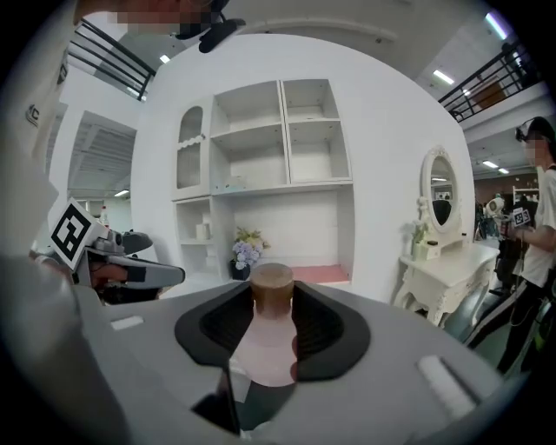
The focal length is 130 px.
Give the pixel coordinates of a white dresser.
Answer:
(443, 260)

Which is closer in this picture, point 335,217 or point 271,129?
point 271,129

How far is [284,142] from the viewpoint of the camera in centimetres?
56.3

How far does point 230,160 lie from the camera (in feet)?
2.768

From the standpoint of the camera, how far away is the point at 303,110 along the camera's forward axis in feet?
2.450

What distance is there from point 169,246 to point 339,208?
1395 mm

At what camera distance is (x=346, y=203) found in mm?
643

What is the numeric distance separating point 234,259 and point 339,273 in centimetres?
65.3

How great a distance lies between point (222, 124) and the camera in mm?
718

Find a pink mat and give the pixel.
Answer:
[317, 273]

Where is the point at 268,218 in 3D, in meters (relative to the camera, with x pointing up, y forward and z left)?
(0.009, 0.854, 0.048)

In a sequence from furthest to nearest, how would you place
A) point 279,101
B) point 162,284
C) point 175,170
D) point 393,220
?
point 393,220
point 175,170
point 279,101
point 162,284

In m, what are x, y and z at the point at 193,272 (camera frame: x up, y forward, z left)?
(-0.356, 0.773, 0.562)

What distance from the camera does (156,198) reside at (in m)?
0.968

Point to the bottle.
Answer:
(266,348)

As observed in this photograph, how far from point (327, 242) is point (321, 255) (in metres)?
0.096

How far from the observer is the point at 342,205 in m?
0.690

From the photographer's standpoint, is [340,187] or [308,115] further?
[308,115]

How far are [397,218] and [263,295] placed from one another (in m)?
1.078

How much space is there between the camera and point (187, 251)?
2.434 ft
